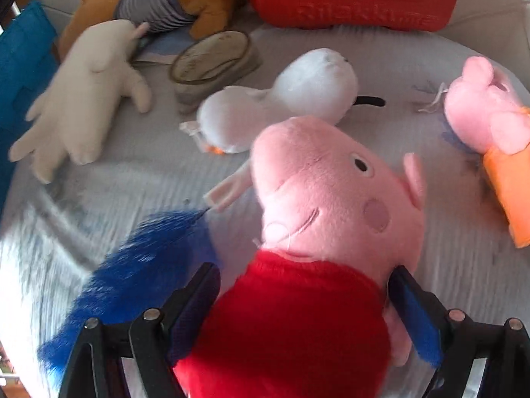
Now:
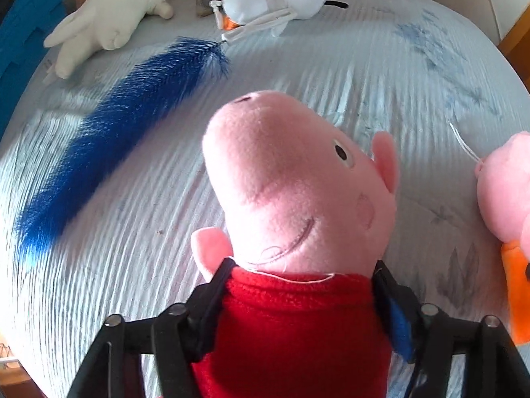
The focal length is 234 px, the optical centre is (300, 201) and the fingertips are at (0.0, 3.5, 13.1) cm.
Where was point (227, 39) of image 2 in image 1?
[213, 202]
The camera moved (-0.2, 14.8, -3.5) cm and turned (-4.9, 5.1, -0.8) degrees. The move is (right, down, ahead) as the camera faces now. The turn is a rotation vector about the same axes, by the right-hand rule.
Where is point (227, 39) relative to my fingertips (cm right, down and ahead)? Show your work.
Match in image 1: (213, 202)
Lens distortion: too large to triangulate
Depth ≈ 18.0 cm
Right of the camera ≈ -7.1 cm
Down from the camera ≈ -15.9 cm
Offset = (right, down, depth) - fingertips = (-7.1, -15.9, 18.0) - (0.0, 3.5, 13.1) = (-7.1, -19.4, 4.9) cm
If I closed now, would that point be between the fingertips? no
